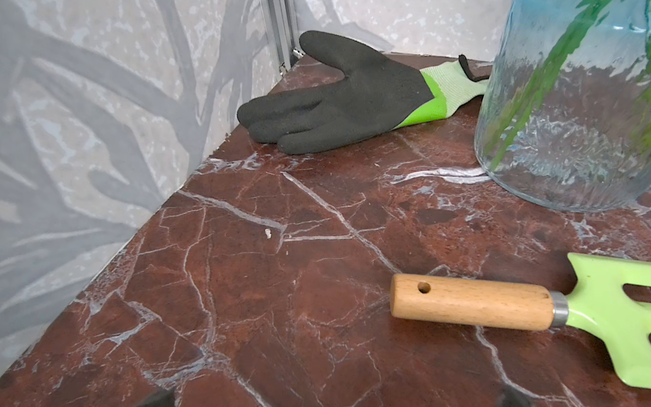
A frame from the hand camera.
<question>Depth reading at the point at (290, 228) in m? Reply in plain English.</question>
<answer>Its depth is about 0.237 m.</answer>
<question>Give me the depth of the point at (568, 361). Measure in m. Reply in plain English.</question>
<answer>It's 0.156 m away.</answer>
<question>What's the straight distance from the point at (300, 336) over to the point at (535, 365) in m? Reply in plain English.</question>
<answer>Somewhere around 0.125 m.</answer>
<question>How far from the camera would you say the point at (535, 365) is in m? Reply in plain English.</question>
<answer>0.157 m or so.</answer>
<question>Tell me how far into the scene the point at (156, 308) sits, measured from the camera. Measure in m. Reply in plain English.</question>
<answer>The camera is 0.203 m from the point at (156, 308).</answer>
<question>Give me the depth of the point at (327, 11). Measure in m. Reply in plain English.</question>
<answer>0.431 m, roughly.</answer>
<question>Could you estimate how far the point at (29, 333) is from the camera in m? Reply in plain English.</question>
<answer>It's 0.243 m away.</answer>
